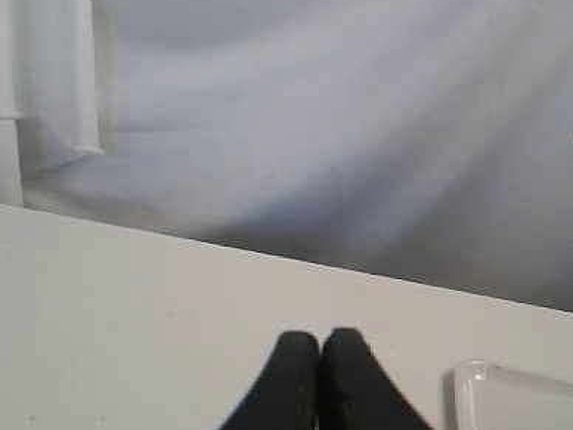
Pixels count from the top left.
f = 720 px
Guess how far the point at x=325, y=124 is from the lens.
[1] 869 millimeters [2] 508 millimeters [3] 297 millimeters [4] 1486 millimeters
1
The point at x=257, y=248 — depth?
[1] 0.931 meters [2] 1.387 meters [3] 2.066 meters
1
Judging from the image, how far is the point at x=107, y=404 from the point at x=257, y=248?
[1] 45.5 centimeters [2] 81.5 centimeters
1
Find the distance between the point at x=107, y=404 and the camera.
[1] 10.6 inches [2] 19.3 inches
2
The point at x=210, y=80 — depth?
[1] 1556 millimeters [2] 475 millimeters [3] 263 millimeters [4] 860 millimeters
4
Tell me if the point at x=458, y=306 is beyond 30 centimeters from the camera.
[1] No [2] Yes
2
